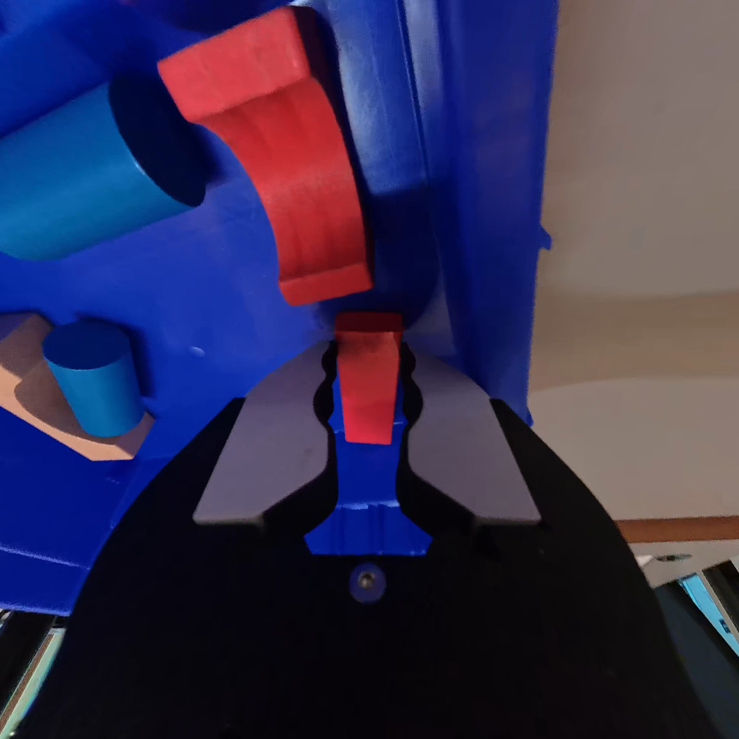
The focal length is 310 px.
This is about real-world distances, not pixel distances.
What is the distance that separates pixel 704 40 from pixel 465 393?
0.353ft

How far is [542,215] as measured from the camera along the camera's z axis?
0.111 metres

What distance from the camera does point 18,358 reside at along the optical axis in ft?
0.452

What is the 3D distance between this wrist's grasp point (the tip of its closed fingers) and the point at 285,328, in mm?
42

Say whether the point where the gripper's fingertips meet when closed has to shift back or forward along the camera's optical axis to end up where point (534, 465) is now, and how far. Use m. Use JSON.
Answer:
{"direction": "back", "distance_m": 0.070}

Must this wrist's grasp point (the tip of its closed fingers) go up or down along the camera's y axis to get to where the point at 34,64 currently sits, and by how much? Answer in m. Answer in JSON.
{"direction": "up", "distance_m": 0.044}

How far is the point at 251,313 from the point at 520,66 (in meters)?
0.125

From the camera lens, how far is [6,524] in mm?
181

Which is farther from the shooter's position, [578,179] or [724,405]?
[724,405]

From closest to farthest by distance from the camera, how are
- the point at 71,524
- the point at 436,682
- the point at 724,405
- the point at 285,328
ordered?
the point at 436,682
the point at 285,328
the point at 724,405
the point at 71,524

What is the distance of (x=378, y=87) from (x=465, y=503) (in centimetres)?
10.8

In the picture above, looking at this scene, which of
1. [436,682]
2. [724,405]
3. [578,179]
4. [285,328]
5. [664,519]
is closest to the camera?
[436,682]

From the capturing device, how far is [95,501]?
8.76 inches

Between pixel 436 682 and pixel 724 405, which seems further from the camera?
pixel 724 405

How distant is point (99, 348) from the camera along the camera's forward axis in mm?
141

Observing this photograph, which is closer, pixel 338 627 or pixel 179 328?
pixel 338 627

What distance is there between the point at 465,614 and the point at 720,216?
15.5 cm

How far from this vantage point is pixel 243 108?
72 mm

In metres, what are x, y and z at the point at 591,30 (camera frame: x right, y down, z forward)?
(0.056, -0.085, 0.078)

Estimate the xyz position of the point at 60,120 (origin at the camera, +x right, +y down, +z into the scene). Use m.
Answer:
(-0.073, -0.059, 0.073)

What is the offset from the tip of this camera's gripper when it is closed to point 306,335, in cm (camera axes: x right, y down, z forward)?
(-3.1, -0.6, 1.0)

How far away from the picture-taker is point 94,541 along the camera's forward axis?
218 mm

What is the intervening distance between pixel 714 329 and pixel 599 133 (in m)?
0.117

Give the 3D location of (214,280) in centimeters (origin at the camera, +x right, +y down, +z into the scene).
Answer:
(-6.6, -3.8, 13.1)

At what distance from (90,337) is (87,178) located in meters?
0.094

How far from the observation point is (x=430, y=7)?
7.2 centimetres

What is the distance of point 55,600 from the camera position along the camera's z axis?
195mm
